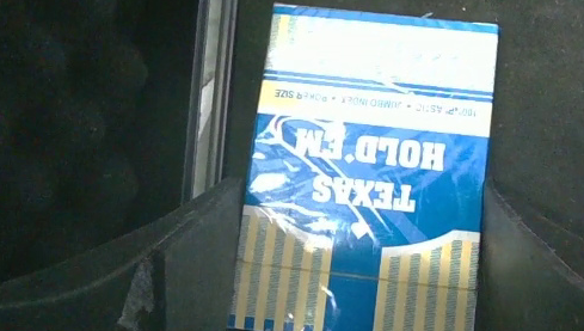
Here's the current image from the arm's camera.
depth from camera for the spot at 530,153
14.2 centimeters
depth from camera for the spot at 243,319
15.0 centimeters
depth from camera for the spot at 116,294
8.2 centimeters
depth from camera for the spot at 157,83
15.9 centimeters
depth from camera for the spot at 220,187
14.1 centimeters
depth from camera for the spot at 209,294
12.2 centimeters
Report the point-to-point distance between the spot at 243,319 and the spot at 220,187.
3.8 centimeters
